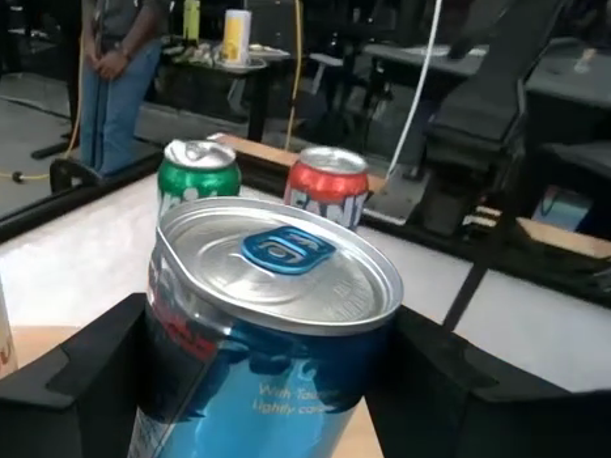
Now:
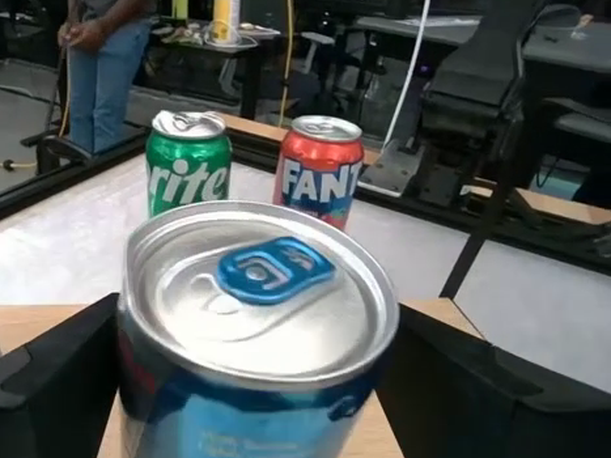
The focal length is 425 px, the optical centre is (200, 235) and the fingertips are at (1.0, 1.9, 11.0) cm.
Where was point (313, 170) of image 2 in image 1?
[319, 201]
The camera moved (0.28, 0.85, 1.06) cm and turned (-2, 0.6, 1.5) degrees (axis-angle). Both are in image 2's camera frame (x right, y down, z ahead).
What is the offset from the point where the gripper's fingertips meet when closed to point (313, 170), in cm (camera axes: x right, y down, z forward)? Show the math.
In image 1: (319, 201)
Lens distortion: small
Corrected for the turn = (319, 201) rotated by (2, -0.6, -1.5) degrees = (314, 183)
Shift in y = 183 - 170 = 13 px
Pixels from centre = 183 - 235 = -52 px
Depth = (focal length * move down - pixels from centre * move ahead) / shift = (425 * 0.85 - (-52) * 1.06) / 13 = (361.25 - (-55.12)) / 13 = 416.37 / 13 = 32.0 cm
Right of the camera = (x - centre x) * depth / focal length = (313 - 200) * 32.0 / 425 = 8.5 cm
Down from the camera = (y - centre y) * depth / focal length = (170 - 235) * 32.0 / 425 = -4.9 cm
Offset = (right, down, depth) - fingertips = (8.5, -4.9, 32.0) - (1.0, 1.9, 11.0) = (7.5, -6.8, 21.0) cm
Between the fingers? no
